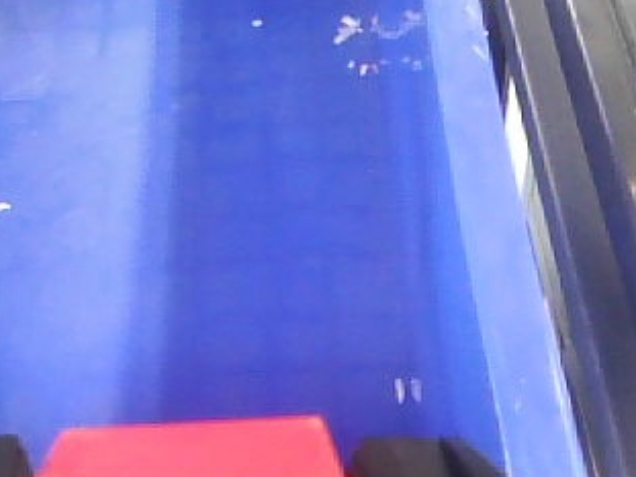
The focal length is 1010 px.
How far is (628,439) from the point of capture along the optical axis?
1.493 ft

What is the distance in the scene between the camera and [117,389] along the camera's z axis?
45.4 centimetres

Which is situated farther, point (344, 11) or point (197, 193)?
point (344, 11)

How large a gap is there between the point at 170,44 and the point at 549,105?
0.22 m

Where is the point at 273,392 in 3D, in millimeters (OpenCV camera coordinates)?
(-20, 68, 453)

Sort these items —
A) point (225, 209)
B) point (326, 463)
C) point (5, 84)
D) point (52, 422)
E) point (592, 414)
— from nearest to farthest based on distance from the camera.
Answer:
point (326, 463) → point (52, 422) → point (592, 414) → point (225, 209) → point (5, 84)

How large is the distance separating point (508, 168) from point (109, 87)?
1.104 ft

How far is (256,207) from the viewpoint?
51.8 cm

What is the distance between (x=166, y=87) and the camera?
0.58 meters

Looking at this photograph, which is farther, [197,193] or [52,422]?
[197,193]

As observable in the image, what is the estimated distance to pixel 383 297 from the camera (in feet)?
1.58

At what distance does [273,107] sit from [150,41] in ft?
0.32

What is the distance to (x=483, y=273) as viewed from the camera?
0.907ft

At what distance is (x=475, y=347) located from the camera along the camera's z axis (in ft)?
0.92

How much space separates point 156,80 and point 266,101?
0.07 metres

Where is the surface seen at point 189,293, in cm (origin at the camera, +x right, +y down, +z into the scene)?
(-6.2, 2.7, 48.6)

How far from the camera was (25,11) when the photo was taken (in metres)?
0.62

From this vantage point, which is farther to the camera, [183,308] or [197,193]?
[197,193]

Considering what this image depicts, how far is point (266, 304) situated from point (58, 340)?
0.10 metres

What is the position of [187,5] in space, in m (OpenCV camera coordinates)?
(-0.080, -0.144, 0.620)

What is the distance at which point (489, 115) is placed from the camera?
31.2 cm

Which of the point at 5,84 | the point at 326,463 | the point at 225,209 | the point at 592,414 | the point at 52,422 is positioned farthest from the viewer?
the point at 5,84

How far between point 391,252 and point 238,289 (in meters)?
0.08
